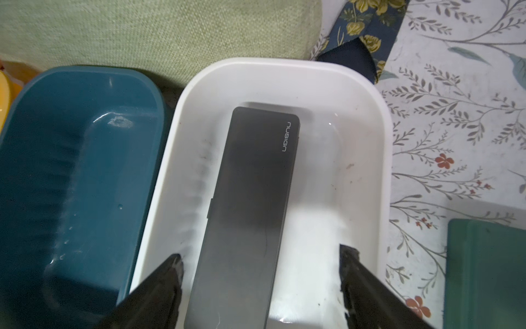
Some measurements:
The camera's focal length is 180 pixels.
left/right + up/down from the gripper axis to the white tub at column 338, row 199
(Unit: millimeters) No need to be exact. right by 76 / down by 24
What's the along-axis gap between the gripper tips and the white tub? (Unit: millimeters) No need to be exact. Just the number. 84
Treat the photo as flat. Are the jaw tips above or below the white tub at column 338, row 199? below
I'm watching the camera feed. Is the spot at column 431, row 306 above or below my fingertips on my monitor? below
